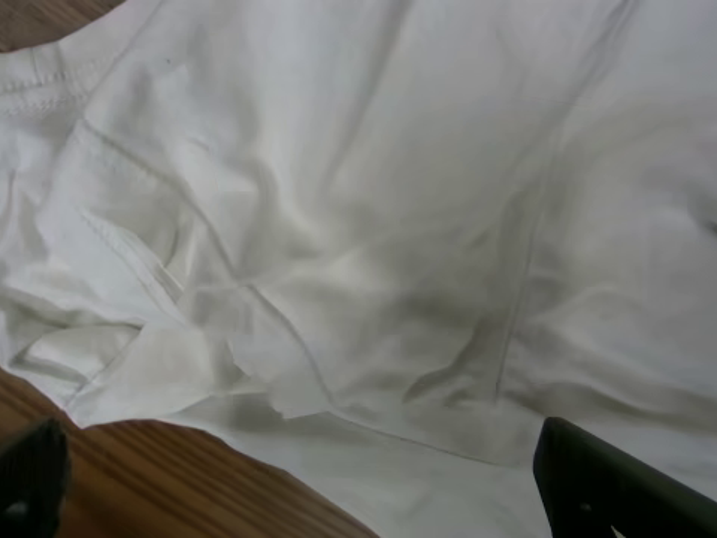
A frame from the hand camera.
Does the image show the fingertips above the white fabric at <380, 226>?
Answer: Nope
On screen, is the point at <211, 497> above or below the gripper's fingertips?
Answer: Below
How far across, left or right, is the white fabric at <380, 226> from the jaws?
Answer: Right by 28 mm
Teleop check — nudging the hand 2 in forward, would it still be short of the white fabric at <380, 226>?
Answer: Yep
